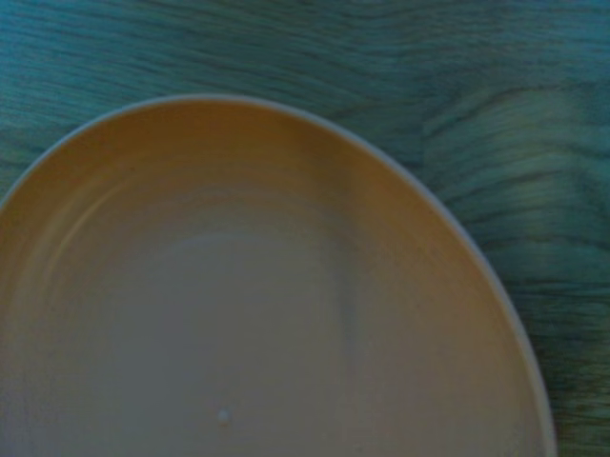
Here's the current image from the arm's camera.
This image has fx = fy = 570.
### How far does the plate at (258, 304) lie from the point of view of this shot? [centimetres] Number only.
17

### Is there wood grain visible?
Yes, on the surface.

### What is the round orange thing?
It looks like a shallow plastic dish, such as a plate or bowl.

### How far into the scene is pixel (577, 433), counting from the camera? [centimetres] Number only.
15

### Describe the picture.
A round, shallow orange dish, partly out of frame, sits on a wood-grain surface in dim, bluish light.

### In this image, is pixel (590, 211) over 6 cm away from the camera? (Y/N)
Y

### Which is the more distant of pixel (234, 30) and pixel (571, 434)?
pixel (234, 30)

